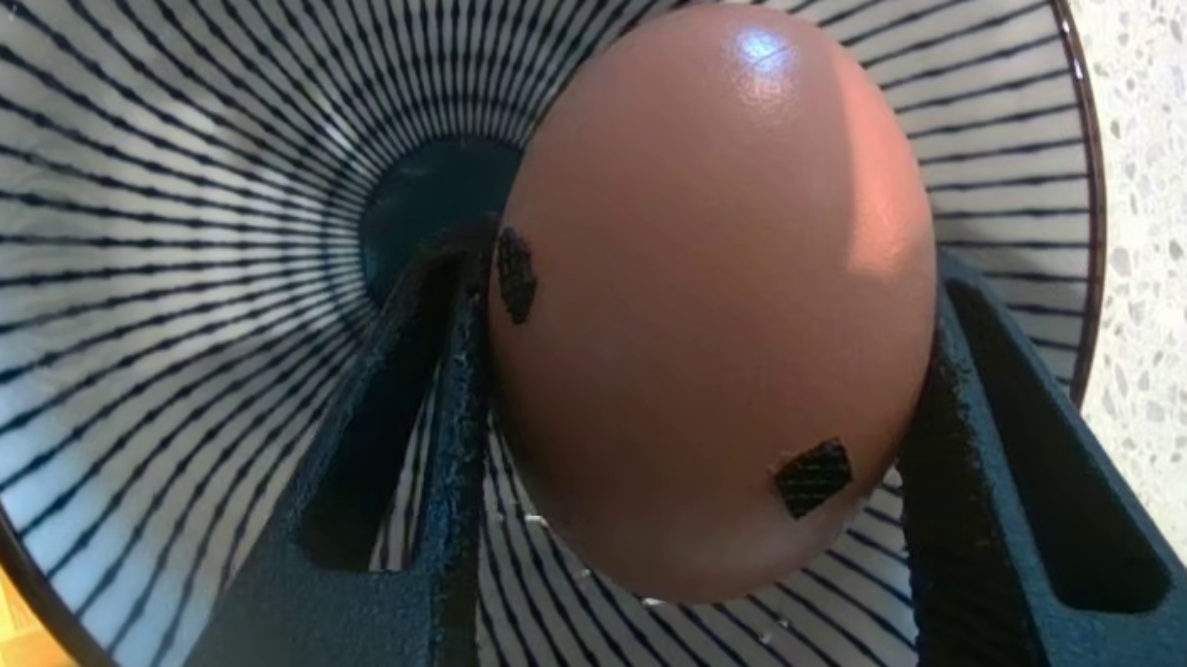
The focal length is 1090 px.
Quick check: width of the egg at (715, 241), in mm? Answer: 40 mm.
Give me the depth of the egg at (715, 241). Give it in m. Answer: 0.089 m.
